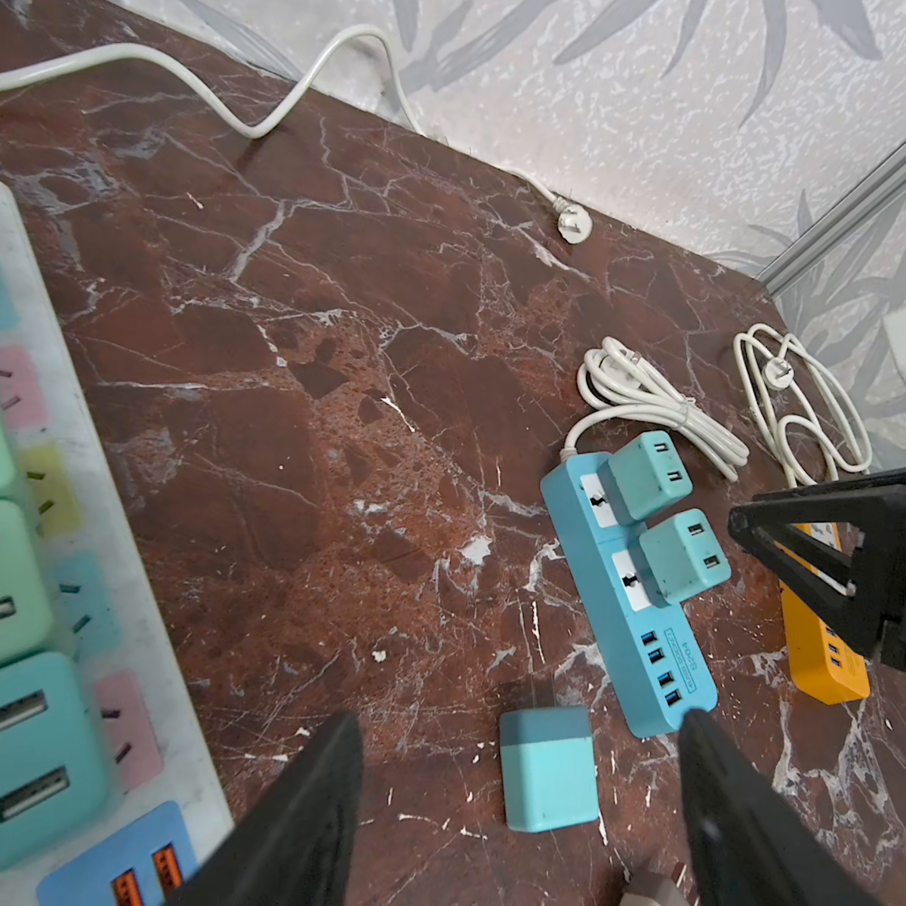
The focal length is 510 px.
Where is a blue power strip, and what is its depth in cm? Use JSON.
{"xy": [661, 677], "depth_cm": 29.1}
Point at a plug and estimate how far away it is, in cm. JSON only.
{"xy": [17, 741], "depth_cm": 11.9}
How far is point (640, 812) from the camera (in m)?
0.28
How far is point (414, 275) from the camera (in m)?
0.38
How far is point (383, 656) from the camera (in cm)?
24.5
